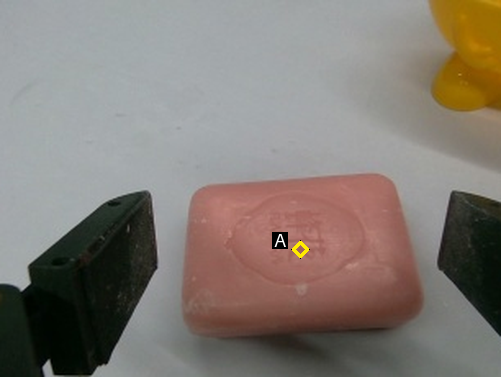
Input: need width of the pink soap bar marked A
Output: About 5 cm
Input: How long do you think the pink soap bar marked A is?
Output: About 7 cm
